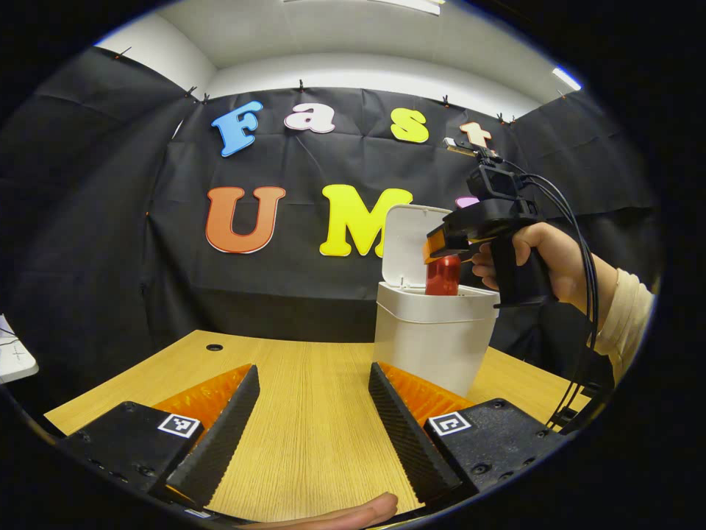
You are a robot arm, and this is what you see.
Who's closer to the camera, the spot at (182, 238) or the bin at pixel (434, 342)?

The bin at pixel (434, 342)

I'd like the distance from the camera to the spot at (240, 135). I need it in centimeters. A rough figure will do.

76cm

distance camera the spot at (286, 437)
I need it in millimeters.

270mm

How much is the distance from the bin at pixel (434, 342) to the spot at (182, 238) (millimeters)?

854mm

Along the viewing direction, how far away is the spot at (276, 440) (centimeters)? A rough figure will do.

26cm

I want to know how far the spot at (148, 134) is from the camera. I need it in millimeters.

517mm

